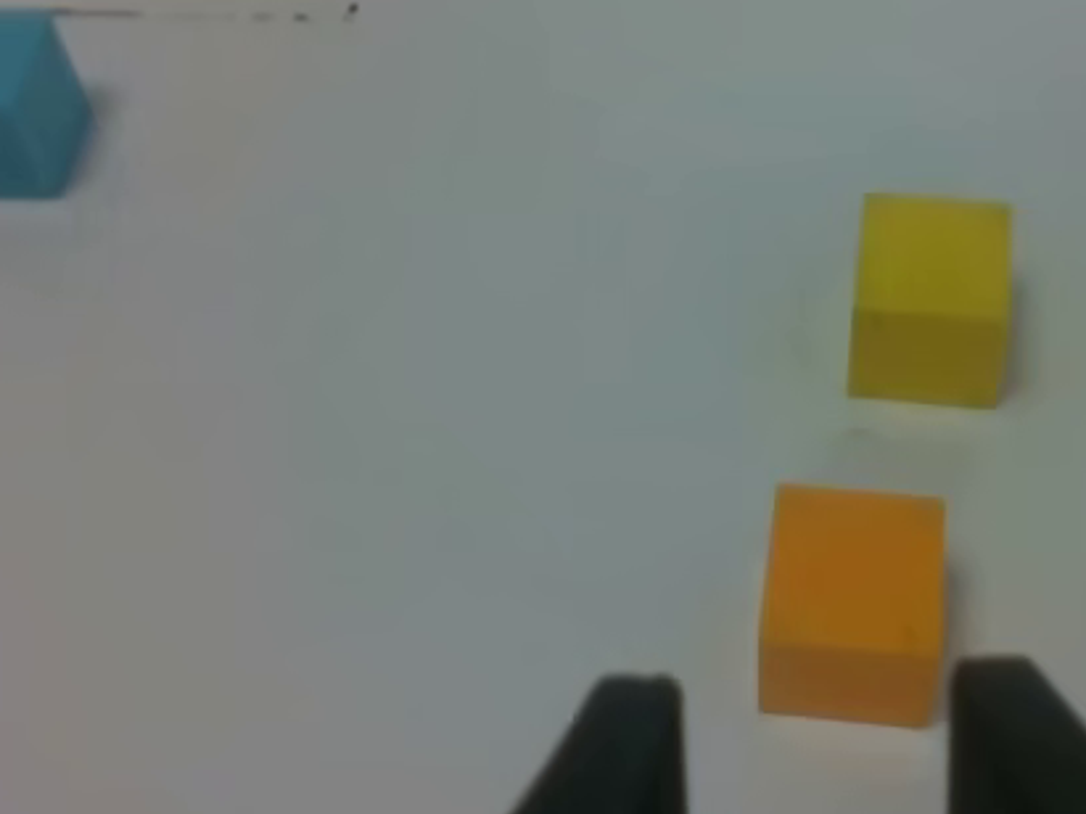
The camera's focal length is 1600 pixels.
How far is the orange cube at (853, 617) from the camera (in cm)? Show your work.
Real size ≈ 5.3 cm
Edges: (845, 719), (864, 492)
Size in pixels = √((864 - 845)² + (719 - 492)²) = 228 px
Distance from the camera = focal length × real size / size in pixels = 1600 × 5.3 / 228 = 37.2 cm
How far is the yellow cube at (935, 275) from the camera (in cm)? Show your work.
Real size ≈ 5.6 cm
Edges: (924, 404), (943, 196)
Size in pixels = √((943 - 924)² + (404 - 196)²) = 209 px
Distance from the camera = focal length × real size / size in pixels = 1600 × 5.6 / 209 = 42.9 cm
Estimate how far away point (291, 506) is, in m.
0.421
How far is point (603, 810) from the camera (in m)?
0.095
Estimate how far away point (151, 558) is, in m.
0.411
